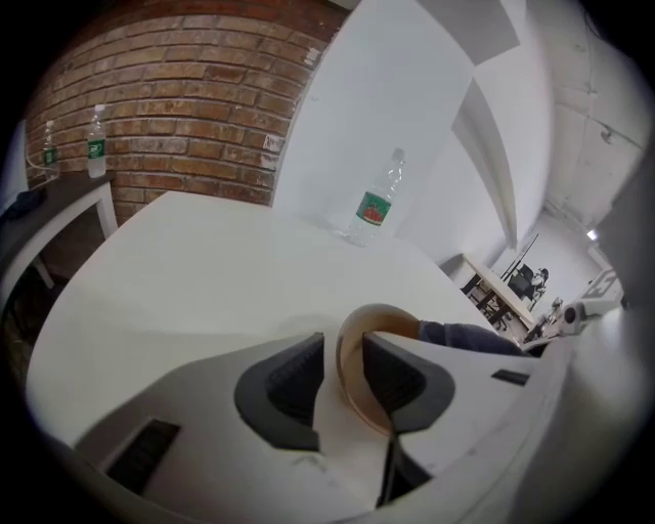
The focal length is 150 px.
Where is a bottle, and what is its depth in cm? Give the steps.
Pixel: (374, 208)
Opposite edges: (368, 191), (391, 203)
Size in the image = sqrt((391 - 368)^2 + (203 - 191)^2) = 26 px
Physical size: about 5.3 cm
Distance = focal length * physical size / size in the image = 150 * 5.3 / 26 = 30.6 cm
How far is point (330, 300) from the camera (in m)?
0.189
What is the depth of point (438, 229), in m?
0.921
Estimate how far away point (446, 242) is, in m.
1.054
